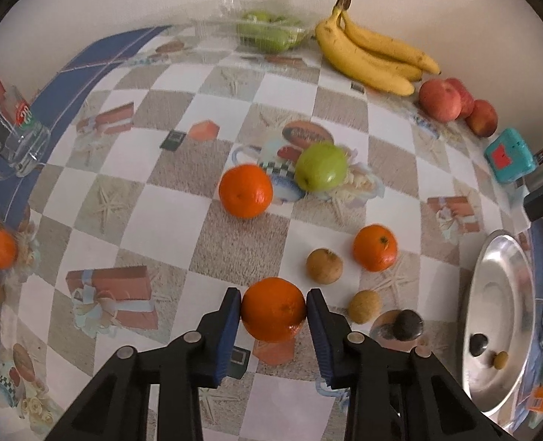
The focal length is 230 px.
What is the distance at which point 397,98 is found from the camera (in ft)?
0.899

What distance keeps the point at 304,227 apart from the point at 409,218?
0.114 meters

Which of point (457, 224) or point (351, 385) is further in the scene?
point (457, 224)

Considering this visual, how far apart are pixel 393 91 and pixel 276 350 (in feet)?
1.154

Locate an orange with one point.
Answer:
(2,249)

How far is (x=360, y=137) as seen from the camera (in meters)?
0.228

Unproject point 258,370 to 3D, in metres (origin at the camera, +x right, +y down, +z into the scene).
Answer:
(-0.009, 0.109, 0.140)

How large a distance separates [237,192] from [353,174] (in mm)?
119

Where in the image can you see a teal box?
[507,155]

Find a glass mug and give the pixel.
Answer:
(13, 138)

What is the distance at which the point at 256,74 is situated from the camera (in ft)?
0.815

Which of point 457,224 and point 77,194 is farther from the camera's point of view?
point 457,224

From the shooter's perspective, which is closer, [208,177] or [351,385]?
[351,385]

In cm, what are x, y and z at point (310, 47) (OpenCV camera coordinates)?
(6.6, -29.5, 30.5)

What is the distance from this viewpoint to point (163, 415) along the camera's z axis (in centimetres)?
3.6

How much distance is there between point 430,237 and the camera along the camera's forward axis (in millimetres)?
197

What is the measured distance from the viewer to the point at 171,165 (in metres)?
0.194

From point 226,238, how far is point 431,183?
0.236 metres

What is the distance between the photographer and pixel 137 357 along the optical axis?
0.058 metres

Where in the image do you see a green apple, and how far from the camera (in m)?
(321, 165), 0.171 m

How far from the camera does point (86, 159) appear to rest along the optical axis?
0.188 m
